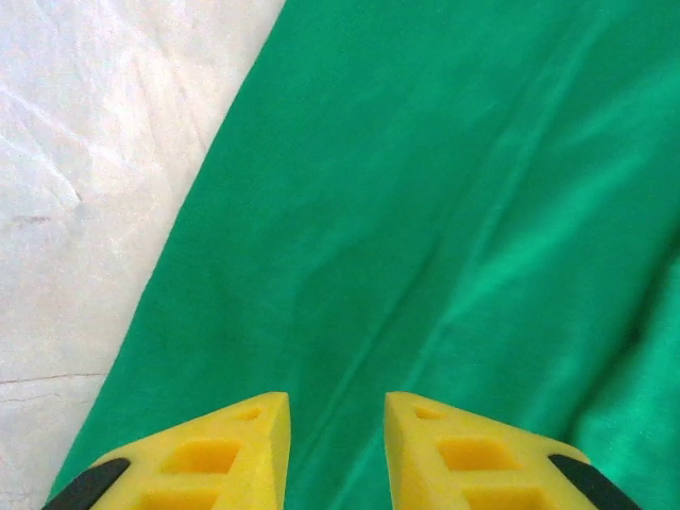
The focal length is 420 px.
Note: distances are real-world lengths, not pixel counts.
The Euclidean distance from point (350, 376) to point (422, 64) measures 0.103 metres.
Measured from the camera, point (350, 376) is 0.136 metres away.
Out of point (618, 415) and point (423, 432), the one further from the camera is point (618, 415).
